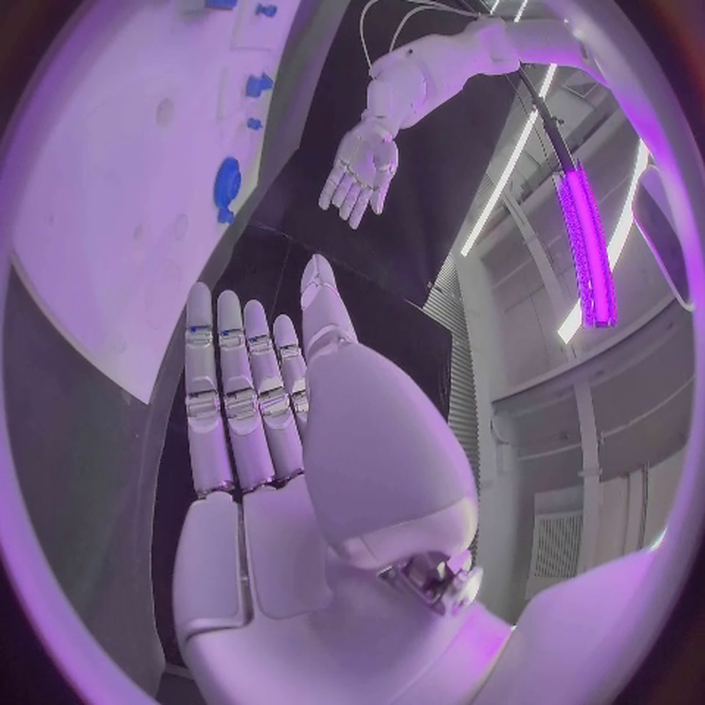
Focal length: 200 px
### How far off is the surface at <309, 253> from whoever took this picture? Answer in inches. Tell me briefly.
35.9 inches or so.

